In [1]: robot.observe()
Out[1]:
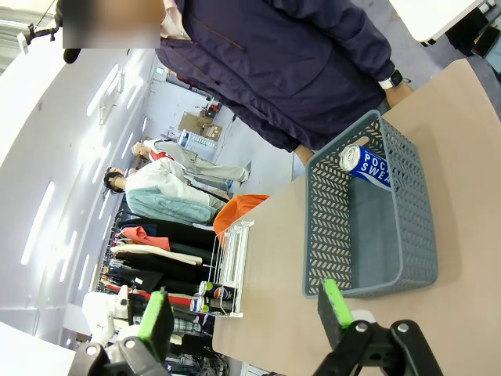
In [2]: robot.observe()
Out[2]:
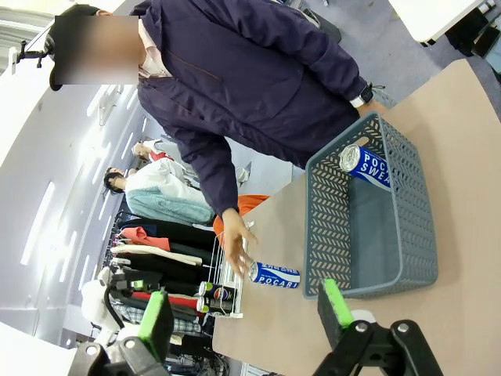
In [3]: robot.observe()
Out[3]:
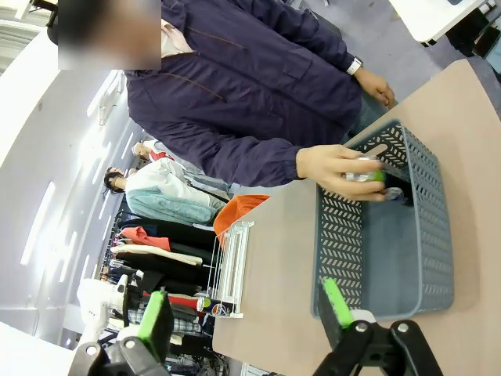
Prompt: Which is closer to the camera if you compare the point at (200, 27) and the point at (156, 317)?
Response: The point at (156, 317)

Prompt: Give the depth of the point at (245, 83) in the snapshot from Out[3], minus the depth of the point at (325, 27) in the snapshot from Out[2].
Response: -142.9 cm

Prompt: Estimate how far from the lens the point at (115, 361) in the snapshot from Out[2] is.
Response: 8.2 cm

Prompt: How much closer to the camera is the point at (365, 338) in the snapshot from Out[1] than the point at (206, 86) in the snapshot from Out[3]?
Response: 51.7 cm

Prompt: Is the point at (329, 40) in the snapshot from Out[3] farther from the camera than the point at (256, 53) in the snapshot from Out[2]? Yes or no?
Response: Yes

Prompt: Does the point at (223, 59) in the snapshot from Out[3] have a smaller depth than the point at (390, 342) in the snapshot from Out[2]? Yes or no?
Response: No

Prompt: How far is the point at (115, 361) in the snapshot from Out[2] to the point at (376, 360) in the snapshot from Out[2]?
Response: 9.4 cm

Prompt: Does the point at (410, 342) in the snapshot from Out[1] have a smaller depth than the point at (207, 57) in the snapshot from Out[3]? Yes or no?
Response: Yes

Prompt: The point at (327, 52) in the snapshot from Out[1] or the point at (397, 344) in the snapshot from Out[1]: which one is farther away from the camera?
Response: The point at (327, 52) in the snapshot from Out[1]

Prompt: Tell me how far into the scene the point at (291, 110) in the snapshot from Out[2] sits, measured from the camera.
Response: 60.3 cm

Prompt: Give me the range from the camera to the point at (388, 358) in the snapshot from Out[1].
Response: 8.5 cm

